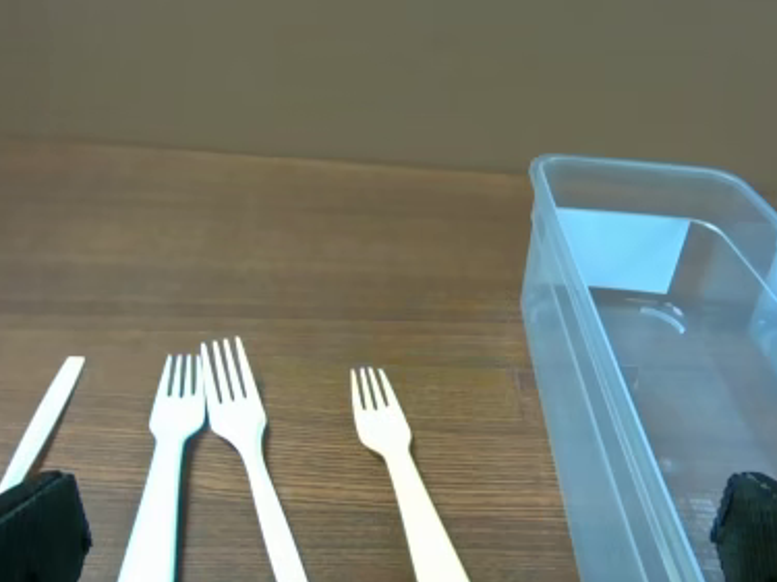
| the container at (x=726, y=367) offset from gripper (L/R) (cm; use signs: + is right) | 19.3 |
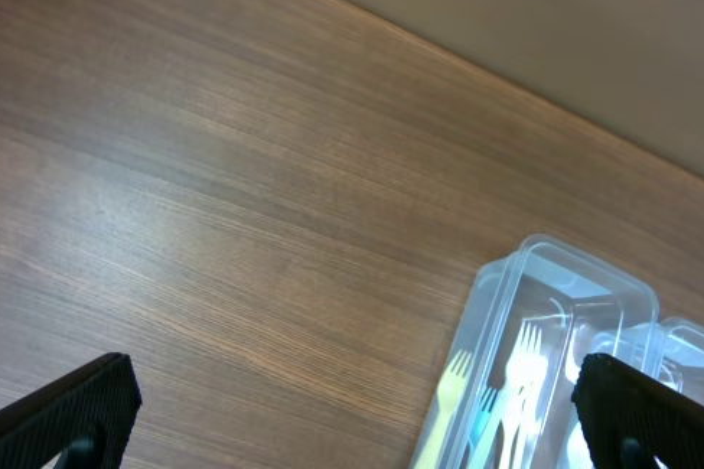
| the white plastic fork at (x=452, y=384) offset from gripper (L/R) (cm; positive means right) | 8.5 |
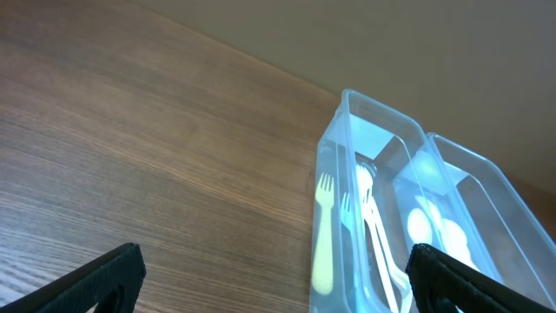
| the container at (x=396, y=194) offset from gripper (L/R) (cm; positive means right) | 18.2 |
